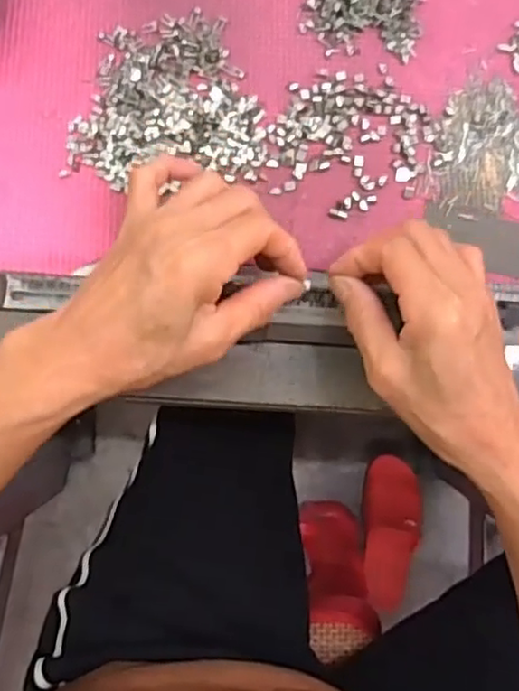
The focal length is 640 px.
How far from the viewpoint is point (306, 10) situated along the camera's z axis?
390mm

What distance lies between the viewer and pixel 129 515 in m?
0.58

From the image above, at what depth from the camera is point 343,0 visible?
15.18 inches

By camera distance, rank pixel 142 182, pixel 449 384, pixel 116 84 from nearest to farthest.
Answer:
1. pixel 449 384
2. pixel 142 182
3. pixel 116 84

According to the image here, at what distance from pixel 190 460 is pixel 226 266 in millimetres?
345

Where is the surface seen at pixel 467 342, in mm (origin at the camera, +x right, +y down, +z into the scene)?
(95, -2, 289)

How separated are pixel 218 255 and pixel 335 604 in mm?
478

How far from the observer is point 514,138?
386 millimetres

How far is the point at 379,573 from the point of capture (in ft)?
3.41

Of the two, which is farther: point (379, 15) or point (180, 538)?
point (180, 538)

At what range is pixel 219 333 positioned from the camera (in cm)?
31.1

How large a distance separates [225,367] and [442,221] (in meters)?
0.16

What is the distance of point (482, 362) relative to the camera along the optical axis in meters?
0.29

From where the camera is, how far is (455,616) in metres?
0.57

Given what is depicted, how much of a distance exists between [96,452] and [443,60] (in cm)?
83.5

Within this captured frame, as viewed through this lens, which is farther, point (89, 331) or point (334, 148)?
point (334, 148)

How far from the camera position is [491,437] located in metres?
0.30

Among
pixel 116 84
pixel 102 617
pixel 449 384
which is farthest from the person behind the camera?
pixel 102 617

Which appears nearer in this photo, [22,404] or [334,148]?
[22,404]

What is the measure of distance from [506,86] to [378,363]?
8.39 inches

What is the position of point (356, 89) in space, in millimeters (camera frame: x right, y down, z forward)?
(60, -157, 383)

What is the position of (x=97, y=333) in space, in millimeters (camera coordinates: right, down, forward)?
(-73, -6, 293)

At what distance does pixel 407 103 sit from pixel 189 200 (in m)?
0.16
